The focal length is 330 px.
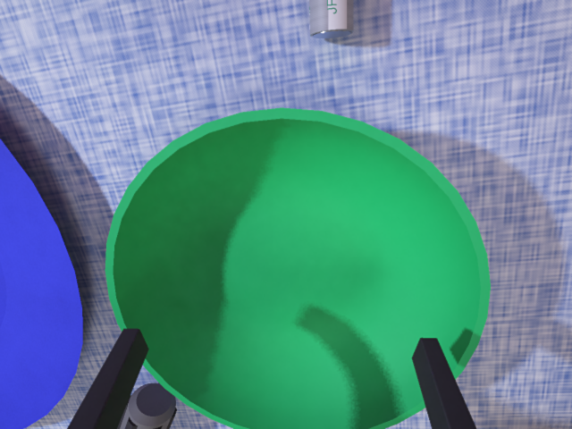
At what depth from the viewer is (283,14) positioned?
115 millimetres

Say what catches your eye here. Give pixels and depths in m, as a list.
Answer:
- bowl (296, 271): 0.145 m

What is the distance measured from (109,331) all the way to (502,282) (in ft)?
0.630

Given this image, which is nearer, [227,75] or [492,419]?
[227,75]

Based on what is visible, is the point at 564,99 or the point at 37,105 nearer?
the point at 564,99

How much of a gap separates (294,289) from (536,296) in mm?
104

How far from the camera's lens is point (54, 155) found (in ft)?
0.471

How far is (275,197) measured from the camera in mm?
134

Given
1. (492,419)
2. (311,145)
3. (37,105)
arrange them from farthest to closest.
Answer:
1. (492,419)
2. (37,105)
3. (311,145)

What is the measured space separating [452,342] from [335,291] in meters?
0.048

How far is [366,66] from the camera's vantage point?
118 millimetres

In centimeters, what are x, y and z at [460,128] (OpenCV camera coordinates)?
(6.5, -3.2, 12.1)

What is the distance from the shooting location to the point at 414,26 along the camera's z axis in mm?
112

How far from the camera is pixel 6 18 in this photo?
0.126 meters

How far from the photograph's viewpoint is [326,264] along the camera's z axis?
142 millimetres

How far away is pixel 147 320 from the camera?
0.451ft

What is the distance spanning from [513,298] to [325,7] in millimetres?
138

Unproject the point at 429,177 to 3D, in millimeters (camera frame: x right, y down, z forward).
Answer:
(43, -11, 98)
